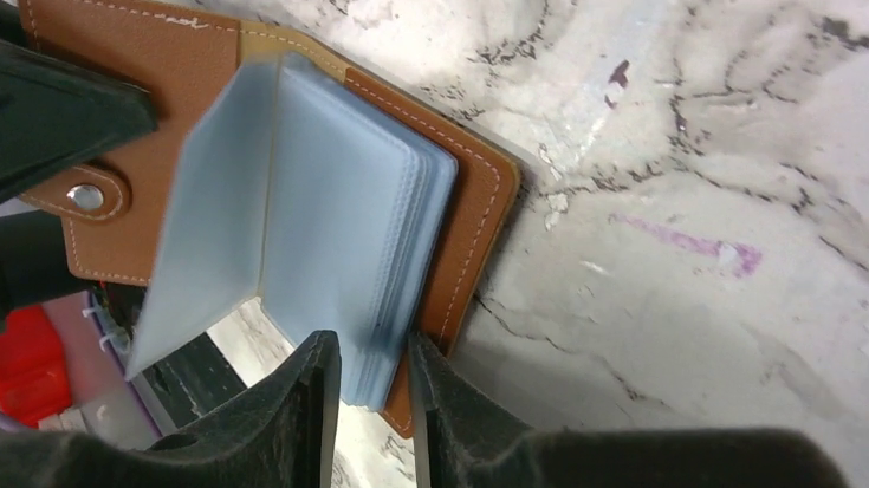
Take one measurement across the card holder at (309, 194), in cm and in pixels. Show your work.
Actual size: about 7.4 cm
Edge pixels: (168, 202), (424, 277)
Size in pixels = sqrt((424 - 168)^2 + (277 - 202)^2) = 267 px
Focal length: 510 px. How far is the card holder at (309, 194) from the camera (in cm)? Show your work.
Depth = focal length * actual size / size in pixels = 510 * 7.4 / 267 = 14.1 cm
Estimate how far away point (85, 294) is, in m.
0.449
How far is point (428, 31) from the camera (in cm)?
12.0
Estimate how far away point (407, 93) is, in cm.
12.9
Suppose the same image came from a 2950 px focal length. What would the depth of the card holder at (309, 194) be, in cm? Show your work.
Depth = focal length * actual size / size in pixels = 2950 * 7.4 / 267 = 81.8 cm
